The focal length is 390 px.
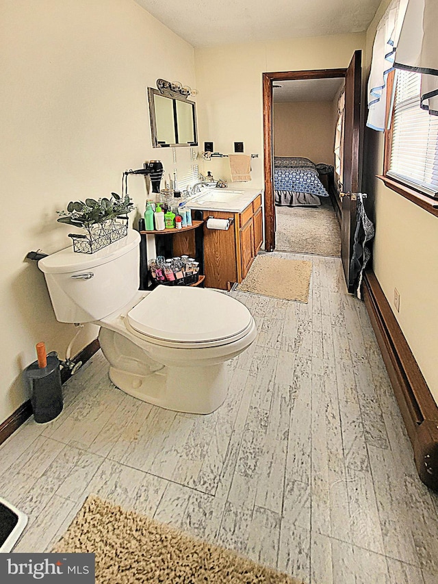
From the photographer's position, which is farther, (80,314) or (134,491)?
(80,314)

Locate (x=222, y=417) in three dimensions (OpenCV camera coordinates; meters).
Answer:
(0.02, 0.62, 1.89)

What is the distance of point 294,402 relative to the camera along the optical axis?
198 centimetres

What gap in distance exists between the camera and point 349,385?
82.3 inches

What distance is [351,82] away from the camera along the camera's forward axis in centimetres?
300

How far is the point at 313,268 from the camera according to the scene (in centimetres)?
394

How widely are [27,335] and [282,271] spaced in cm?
253

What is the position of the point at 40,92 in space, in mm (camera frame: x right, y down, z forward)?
(-850, -950, 1830)

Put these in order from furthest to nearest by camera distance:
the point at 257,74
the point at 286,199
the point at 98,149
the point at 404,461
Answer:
the point at 286,199, the point at 257,74, the point at 98,149, the point at 404,461

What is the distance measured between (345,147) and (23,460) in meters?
3.29

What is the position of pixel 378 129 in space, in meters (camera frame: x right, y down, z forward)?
(1.07, -1.09, 2.58)

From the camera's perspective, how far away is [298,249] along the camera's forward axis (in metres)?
4.54

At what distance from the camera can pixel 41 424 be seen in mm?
1862

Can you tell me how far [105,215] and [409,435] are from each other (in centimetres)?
177

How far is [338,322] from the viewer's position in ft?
9.18

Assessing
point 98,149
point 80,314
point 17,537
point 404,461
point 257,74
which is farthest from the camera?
point 257,74

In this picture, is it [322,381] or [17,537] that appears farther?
[322,381]

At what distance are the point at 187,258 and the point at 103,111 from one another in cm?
122

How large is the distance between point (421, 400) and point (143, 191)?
2.28 m

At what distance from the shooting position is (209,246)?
10.7 feet

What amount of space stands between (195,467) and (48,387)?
0.80m

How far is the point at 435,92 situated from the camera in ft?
4.06
